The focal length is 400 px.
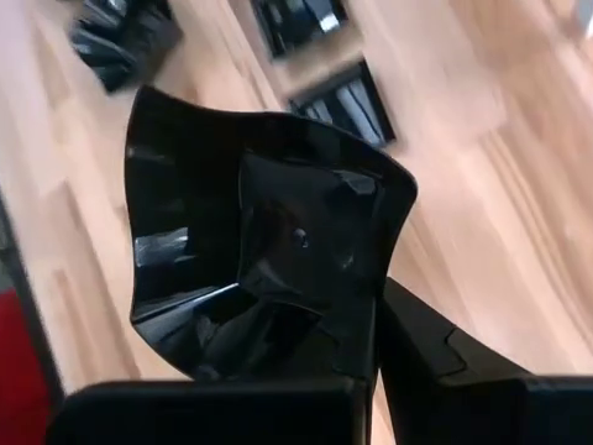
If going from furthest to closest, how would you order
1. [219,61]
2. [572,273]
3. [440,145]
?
[219,61]
[440,145]
[572,273]

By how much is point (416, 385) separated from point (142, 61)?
348mm

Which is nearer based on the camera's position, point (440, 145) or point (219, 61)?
point (440, 145)

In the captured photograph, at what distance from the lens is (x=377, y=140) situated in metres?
0.26

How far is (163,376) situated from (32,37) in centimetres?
36.2

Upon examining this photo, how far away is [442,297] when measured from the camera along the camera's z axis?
239mm

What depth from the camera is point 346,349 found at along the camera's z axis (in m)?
0.07

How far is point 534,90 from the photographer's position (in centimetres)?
22.0

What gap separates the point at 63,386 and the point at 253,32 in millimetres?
358

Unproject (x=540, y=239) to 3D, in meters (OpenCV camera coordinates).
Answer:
(0.140, 0.010, 0.215)

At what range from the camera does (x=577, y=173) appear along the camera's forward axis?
0.681ft

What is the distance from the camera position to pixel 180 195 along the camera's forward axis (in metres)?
0.13

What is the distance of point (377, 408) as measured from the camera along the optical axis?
0.26 metres

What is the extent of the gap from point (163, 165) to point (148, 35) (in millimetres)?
260

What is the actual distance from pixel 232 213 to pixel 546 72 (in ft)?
0.67

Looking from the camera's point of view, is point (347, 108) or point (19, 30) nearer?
point (347, 108)

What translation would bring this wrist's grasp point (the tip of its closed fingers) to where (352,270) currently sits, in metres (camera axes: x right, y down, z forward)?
(-0.007, -0.006, 0.003)

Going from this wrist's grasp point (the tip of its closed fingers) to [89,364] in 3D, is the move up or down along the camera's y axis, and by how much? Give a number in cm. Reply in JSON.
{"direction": "down", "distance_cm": 10.8}

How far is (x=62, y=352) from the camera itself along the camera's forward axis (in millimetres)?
397

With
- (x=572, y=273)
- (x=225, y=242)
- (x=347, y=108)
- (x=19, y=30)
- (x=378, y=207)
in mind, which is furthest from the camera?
(x=19, y=30)

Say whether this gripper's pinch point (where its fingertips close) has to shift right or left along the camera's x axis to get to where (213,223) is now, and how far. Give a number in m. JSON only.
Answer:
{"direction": "left", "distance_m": 0.048}

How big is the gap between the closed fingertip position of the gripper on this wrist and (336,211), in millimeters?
25

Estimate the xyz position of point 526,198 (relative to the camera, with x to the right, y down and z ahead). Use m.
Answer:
(0.134, -0.014, 0.219)

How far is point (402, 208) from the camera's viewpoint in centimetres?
10.1

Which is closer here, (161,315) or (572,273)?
(161,315)

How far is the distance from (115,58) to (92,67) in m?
0.02

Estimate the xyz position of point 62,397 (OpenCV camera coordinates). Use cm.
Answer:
(-21.5, 16.2, 39.4)
